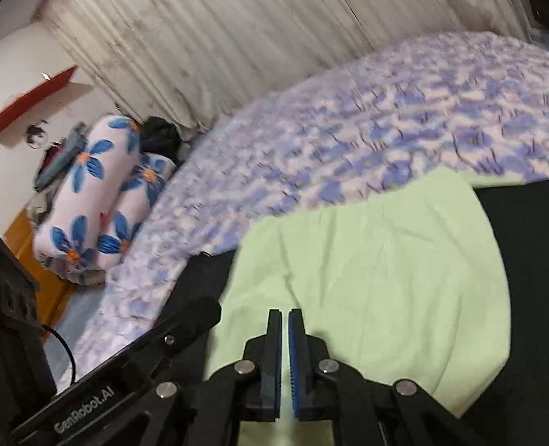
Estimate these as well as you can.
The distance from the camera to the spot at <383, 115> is 41.5 centimeters.
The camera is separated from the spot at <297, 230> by 26.7 centimeters.
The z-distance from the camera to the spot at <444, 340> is 10.3 centimeters.
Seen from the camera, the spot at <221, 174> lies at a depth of 67.5 centimeters.
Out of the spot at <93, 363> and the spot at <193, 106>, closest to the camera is the spot at <93, 363>.
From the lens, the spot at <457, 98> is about 32.7 centimeters away.
